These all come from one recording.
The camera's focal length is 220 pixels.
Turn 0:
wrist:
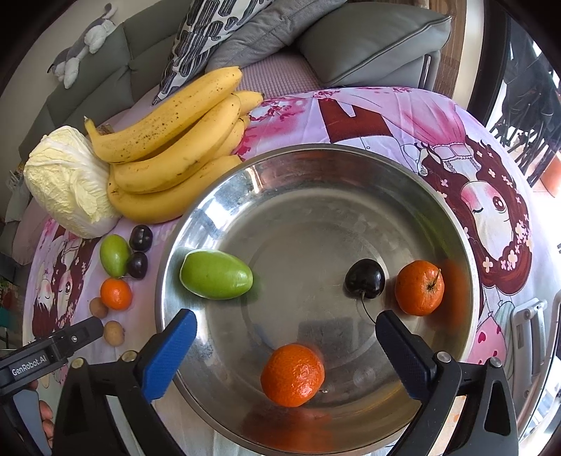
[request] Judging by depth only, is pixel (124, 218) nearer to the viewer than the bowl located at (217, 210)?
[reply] no
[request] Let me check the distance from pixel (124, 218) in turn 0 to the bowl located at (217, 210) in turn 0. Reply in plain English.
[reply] It's about 0.171 m.
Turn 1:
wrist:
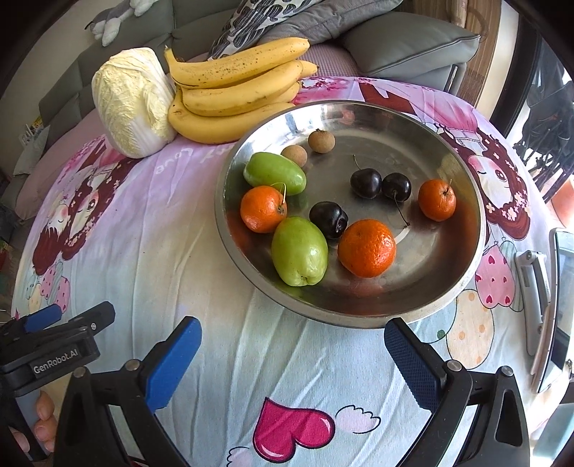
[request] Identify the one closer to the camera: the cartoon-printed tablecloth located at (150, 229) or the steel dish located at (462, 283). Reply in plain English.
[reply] Should be the steel dish.
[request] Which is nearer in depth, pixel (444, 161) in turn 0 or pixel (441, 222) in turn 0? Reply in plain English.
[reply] Pixel (441, 222) in turn 0 is in front.
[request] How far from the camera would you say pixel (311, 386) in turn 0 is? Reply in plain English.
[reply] Looks like 0.103 m.
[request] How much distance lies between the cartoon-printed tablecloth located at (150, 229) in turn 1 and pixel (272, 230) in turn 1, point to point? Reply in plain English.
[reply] Approximately 0.138 m.
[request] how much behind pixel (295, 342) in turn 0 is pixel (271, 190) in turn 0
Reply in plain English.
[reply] Roughly 0.046 m farther from the camera.
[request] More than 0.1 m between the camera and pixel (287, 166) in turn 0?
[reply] yes
